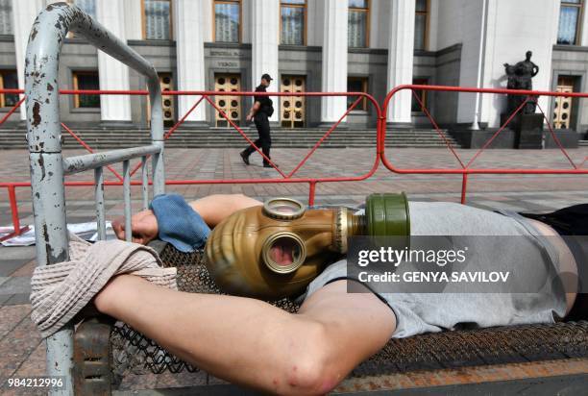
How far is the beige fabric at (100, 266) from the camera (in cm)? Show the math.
Edge pixels: (33, 320), (174, 267)
Physical size ≈ 35.5 cm
Size in the image = √((174 − 33)² + (320 − 267)²) = 151 px
Focal length ≈ 410 px
Distance from the camera = focal length × physical size / size in the image = 410 × 35.5 / 151 = 96.4 cm
